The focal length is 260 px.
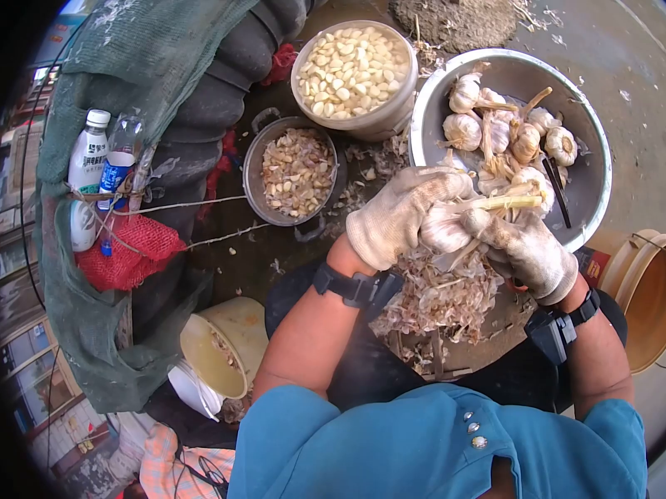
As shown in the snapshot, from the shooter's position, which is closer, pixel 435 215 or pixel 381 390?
pixel 435 215

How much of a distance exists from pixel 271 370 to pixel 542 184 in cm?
41.9

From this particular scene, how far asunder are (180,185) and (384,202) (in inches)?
18.32

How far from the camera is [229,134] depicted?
2.532 feet

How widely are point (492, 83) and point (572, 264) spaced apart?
1.076ft

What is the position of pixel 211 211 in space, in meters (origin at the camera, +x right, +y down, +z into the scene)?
(-0.473, -0.146, 0.899)

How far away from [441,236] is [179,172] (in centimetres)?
49.3

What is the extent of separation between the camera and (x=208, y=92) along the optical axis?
36.9 centimetres

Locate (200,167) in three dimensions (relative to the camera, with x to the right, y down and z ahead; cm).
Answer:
(-31.1, -18.6, 51.1)

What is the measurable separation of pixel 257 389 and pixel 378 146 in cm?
64.6

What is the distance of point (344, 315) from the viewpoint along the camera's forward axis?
0.850ft

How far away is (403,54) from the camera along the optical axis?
38.4 cm

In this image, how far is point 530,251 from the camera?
168 mm

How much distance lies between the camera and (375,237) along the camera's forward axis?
0.223 m

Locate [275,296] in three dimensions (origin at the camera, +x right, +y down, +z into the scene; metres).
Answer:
(-0.078, 0.062, 0.333)

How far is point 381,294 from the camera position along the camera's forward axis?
0.290 m

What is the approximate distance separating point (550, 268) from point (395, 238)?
150 millimetres

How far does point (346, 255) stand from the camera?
241 mm

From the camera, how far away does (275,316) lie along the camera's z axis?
0.318 metres
